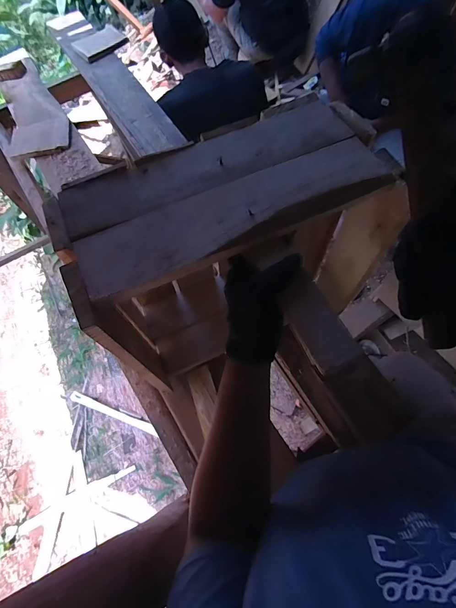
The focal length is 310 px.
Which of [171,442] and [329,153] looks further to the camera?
[171,442]

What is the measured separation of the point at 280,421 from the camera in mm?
1278

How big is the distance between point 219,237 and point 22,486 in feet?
7.101

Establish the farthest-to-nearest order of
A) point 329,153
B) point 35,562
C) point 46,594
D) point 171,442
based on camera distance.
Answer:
1. point 35,562
2. point 171,442
3. point 329,153
4. point 46,594

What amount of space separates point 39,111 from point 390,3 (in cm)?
138.1

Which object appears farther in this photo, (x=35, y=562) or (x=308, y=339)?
(x=35, y=562)

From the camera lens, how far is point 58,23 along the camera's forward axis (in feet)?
4.240

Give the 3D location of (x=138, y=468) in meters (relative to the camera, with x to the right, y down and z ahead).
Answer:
(-0.466, 0.858, 1.628)

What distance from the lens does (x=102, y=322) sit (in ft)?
1.133

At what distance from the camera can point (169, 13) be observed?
1.066 m

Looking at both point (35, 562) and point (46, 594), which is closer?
point (46, 594)

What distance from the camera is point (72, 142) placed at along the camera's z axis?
3.399 feet

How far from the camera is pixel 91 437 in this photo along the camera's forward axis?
181.8cm

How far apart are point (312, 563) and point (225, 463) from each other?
154 millimetres

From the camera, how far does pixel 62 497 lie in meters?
1.756

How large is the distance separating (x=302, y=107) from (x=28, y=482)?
2295 millimetres

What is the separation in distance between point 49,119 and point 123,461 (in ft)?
5.253

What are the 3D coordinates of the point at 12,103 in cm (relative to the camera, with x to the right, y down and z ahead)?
(-81.7, -76.1, 118.0)

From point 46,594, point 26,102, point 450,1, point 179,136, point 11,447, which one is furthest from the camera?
point 11,447

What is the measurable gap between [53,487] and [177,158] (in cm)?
213.7

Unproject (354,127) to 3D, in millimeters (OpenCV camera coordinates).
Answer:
(178, -249, 438)

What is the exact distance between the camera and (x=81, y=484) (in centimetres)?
180.9

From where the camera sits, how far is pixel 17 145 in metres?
1.034
